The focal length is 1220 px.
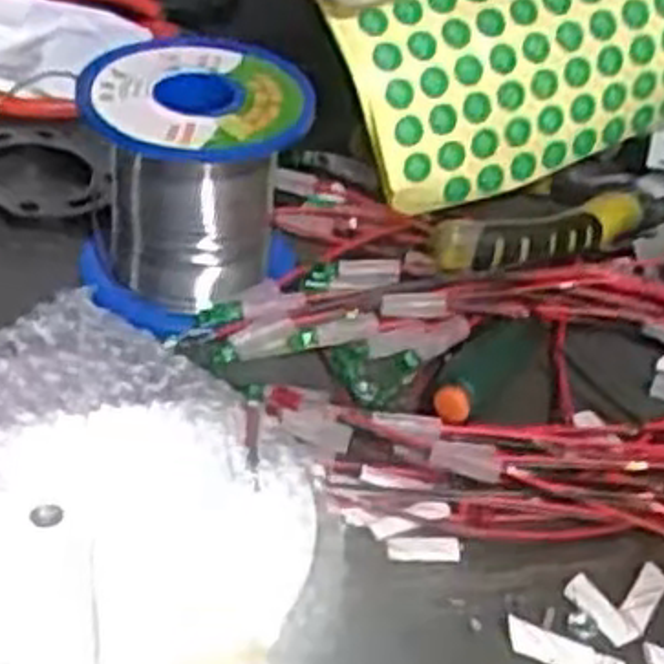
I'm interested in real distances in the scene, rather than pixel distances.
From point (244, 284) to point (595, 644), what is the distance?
15.0 cm

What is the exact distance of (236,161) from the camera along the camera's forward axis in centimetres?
33.5

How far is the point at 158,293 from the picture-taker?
360 millimetres

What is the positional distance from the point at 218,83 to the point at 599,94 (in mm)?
136

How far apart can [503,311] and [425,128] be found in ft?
0.234

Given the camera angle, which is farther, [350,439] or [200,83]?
[200,83]

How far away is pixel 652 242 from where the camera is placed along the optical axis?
1.272 ft

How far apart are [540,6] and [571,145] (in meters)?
0.047

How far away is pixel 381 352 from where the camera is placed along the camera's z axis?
1.179ft

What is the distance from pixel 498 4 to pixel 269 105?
0.103 m

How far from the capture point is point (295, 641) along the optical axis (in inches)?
9.53

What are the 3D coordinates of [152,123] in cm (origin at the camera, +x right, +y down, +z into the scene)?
(-4.9, -5.6, 33.3)

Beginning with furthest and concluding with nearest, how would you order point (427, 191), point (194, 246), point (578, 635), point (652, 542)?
1. point (427, 191)
2. point (194, 246)
3. point (652, 542)
4. point (578, 635)

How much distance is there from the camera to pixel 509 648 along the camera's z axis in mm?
279

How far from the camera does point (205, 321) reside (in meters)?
0.358

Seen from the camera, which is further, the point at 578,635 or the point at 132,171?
the point at 132,171

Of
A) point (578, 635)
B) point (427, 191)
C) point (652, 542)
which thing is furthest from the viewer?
point (427, 191)

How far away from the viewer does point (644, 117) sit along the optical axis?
43.4 cm

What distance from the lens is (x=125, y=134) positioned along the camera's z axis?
0.329 m

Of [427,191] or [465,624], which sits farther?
[427,191]

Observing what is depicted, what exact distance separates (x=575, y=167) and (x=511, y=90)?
4.4 cm

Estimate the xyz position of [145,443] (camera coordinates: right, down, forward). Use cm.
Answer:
(-4.3, 2.6, 28.1)

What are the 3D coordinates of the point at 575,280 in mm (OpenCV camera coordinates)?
(74, -15, 376)
